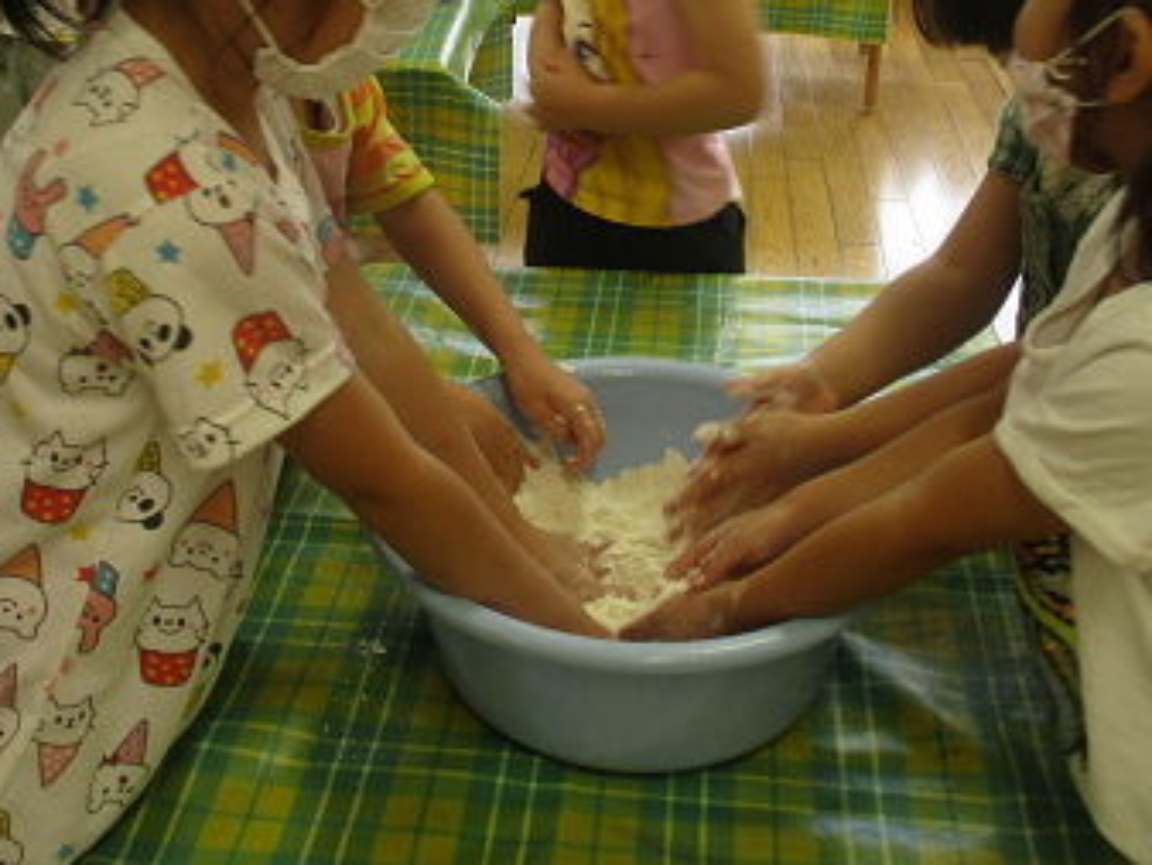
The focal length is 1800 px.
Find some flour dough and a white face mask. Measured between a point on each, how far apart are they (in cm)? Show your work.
Flour dough: at (613, 528), depth ≈ 145.9 cm
White face mask: at (357, 49), depth ≈ 114.6 cm
Difference across the image ≈ 40.1 cm
Depth difference = 145.9 - 114.6 = 31.3 cm
Straight-line distance = √(difference across the image² + depth difference²) = √(40.1² + 31.3²) = 50.9 cm
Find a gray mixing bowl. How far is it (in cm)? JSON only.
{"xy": [630, 675], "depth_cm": 112.6}
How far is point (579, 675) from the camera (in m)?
1.141
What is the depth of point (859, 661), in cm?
129.0
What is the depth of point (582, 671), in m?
1.137
